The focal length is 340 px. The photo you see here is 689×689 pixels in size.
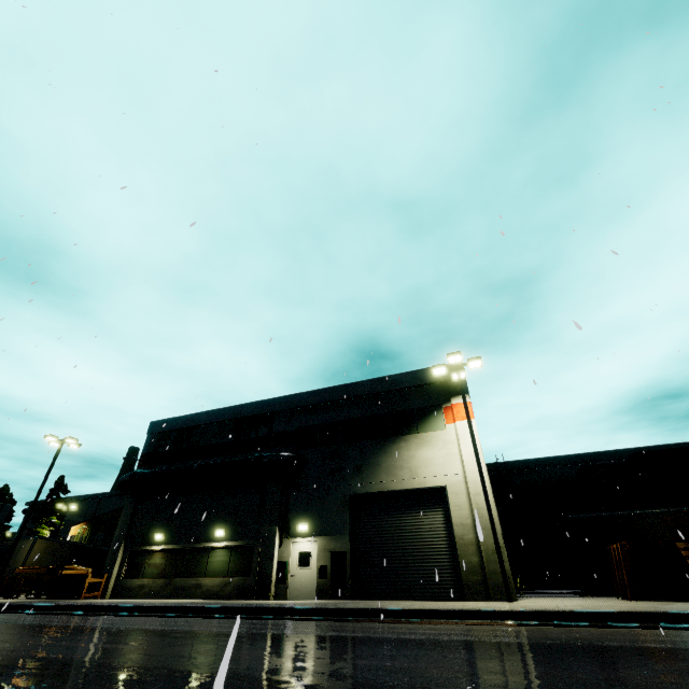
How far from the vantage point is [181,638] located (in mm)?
6797

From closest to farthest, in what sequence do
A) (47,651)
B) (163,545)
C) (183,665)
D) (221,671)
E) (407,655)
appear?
(221,671) < (183,665) < (407,655) < (47,651) < (163,545)

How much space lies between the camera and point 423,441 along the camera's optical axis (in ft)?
59.6

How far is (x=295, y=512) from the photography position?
61.2ft

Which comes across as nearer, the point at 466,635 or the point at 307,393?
the point at 466,635

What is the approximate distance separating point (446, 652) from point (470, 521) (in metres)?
11.6

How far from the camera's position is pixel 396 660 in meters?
4.70

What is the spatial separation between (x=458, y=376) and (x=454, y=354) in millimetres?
1284

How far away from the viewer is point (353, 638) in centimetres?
657

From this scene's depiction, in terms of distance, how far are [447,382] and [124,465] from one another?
86578 mm

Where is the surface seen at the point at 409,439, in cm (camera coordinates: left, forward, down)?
(-349, 1848, 511)

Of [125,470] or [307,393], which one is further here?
[125,470]

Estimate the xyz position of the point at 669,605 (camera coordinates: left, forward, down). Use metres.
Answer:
(-9.41, 9.98, 7.57)

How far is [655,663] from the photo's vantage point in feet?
14.3

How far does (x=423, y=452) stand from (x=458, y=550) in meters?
4.49

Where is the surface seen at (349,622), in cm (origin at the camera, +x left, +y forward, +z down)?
(-13, 930, 751)

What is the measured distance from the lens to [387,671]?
13.5ft

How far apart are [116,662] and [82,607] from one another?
12.3m

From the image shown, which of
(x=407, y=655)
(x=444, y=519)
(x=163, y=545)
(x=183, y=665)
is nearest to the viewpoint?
(x=183, y=665)

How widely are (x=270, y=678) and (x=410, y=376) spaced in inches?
674

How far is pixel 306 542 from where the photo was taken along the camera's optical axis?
17.7 m

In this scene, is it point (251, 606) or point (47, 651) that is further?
point (251, 606)

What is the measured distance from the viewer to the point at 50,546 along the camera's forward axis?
1114 inches
